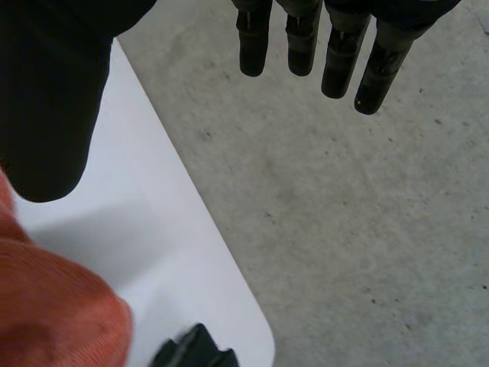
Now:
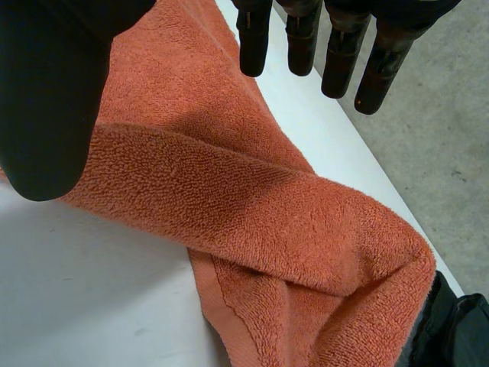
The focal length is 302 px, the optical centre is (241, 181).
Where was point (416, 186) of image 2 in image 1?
[236, 226]
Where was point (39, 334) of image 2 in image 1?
out of view
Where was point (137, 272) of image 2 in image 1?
out of view
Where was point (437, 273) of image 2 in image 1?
[201, 327]
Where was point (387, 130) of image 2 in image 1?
[212, 169]
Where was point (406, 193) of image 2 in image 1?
[227, 233]
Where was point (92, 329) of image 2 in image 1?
out of view
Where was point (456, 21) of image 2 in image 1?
[268, 77]
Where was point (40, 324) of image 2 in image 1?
out of view
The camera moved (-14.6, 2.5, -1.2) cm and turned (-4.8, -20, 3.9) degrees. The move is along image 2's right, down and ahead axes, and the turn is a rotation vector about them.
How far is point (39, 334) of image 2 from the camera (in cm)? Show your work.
Match in image 1: out of view, so can't triangulate
Depth ~ 12.3 cm
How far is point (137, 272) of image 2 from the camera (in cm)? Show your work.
Match in image 1: out of view, so can't triangulate
Depth ~ 16.3 cm
